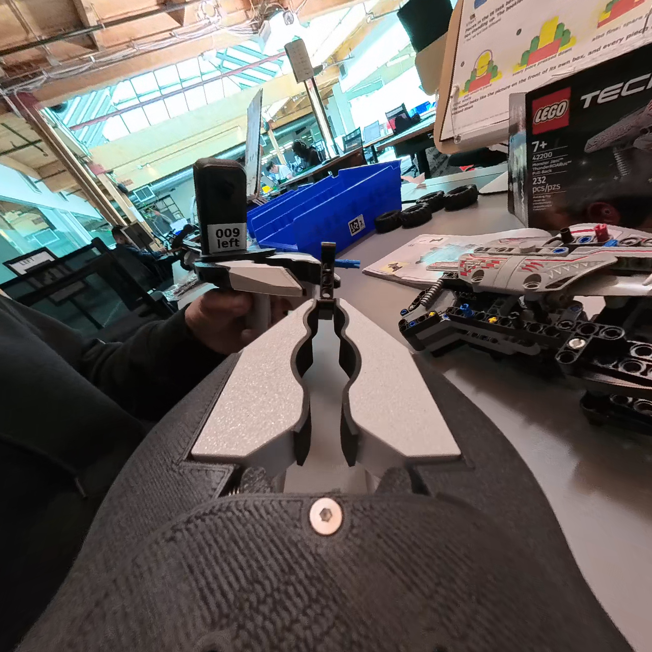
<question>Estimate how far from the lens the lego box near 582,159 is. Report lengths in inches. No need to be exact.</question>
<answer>10</answer>
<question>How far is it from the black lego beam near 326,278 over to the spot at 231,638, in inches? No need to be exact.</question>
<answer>5</answer>
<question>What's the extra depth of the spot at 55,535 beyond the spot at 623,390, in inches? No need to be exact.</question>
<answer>2</answer>
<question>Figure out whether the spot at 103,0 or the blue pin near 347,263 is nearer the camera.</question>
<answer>blue pin near 347,263</answer>
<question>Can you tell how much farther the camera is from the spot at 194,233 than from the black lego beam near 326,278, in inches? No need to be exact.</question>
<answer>41</answer>
